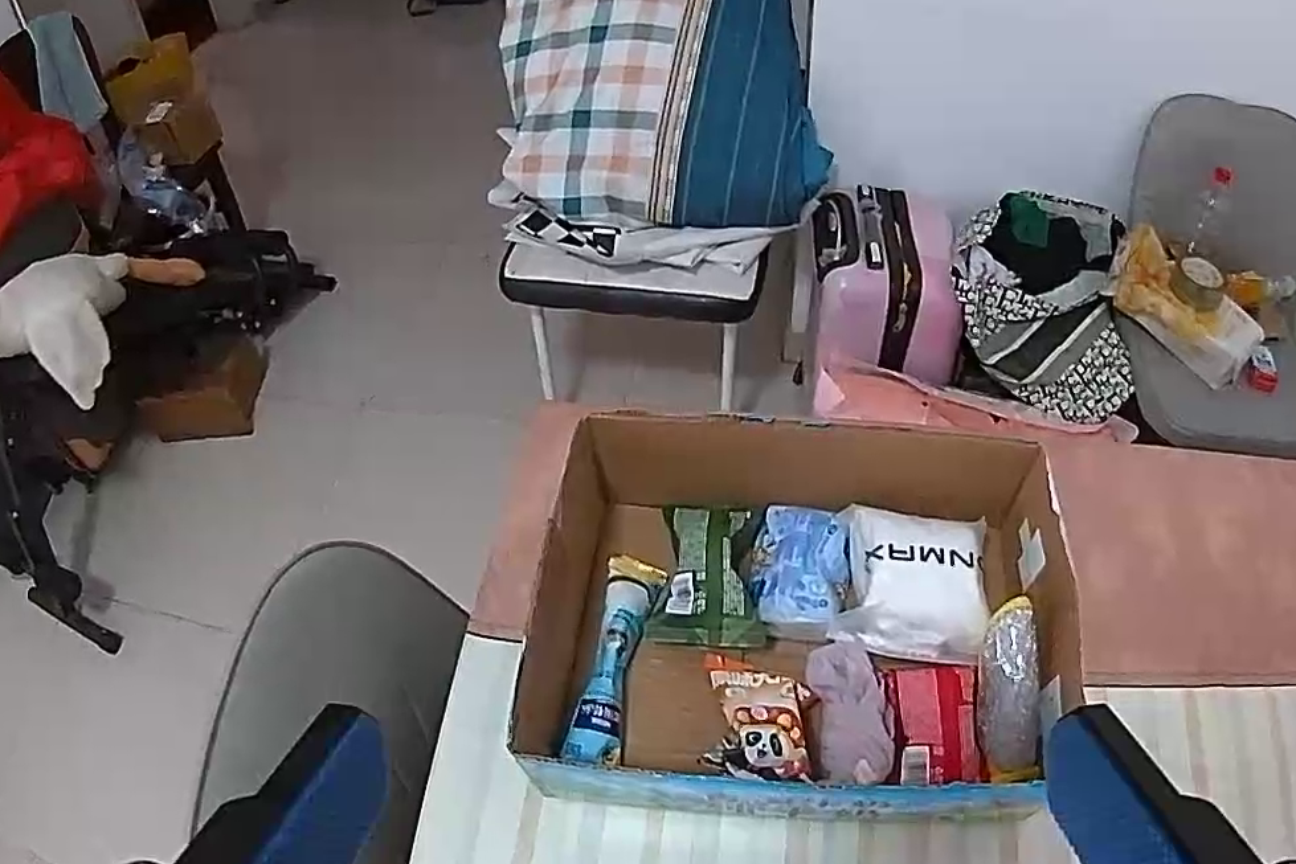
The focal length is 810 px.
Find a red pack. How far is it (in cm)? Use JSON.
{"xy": [936, 720], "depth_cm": 49.5}
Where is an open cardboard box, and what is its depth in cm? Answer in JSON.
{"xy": [576, 499], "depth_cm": 56.4}
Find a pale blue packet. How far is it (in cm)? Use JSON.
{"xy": [801, 568], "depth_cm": 57.3}
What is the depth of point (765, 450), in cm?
57.9
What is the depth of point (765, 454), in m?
0.585
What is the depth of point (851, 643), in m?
0.528
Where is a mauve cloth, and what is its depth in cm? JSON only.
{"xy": [850, 720], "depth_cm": 49.7}
